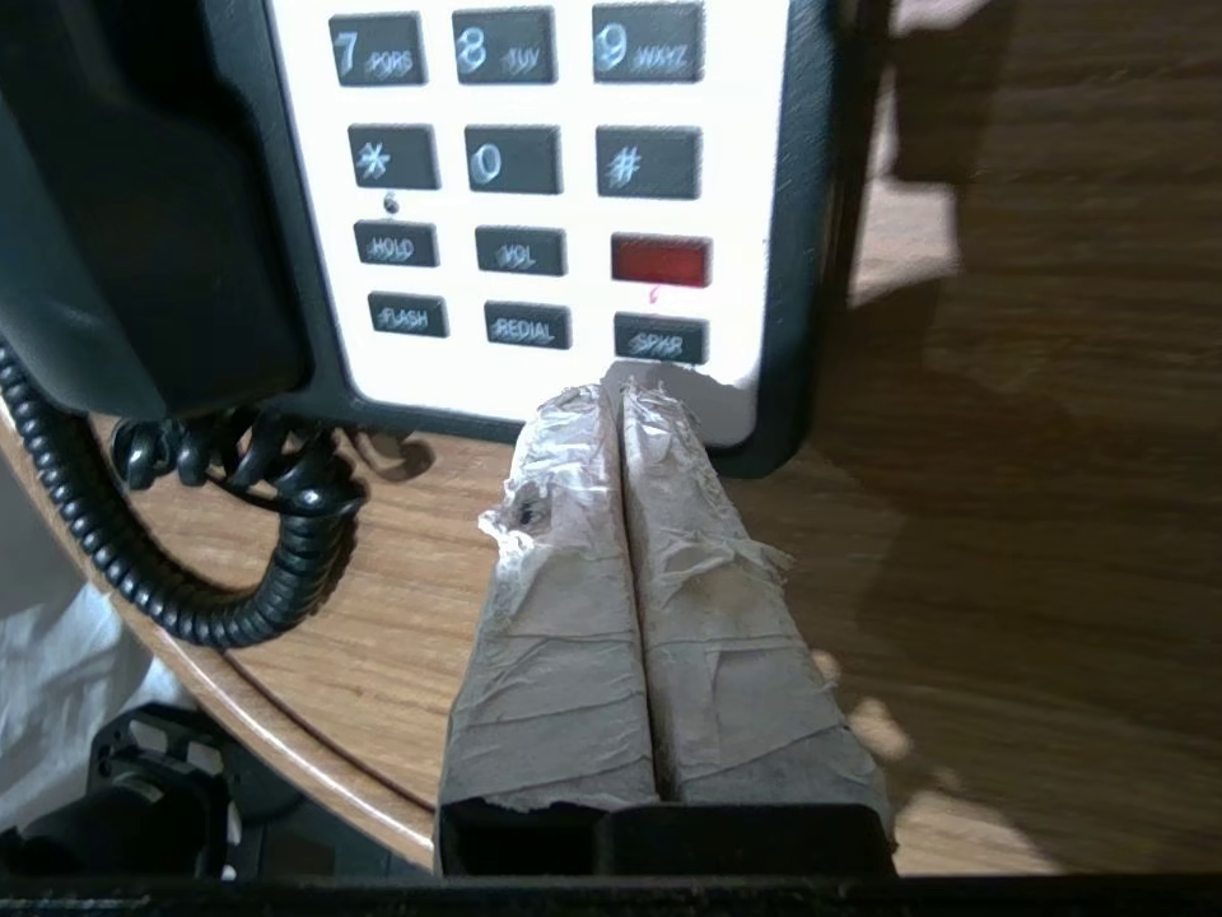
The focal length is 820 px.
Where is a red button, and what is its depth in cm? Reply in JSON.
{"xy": [654, 259], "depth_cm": 12.1}
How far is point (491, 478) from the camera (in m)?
0.191
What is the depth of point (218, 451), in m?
0.172
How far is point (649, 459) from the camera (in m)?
0.109
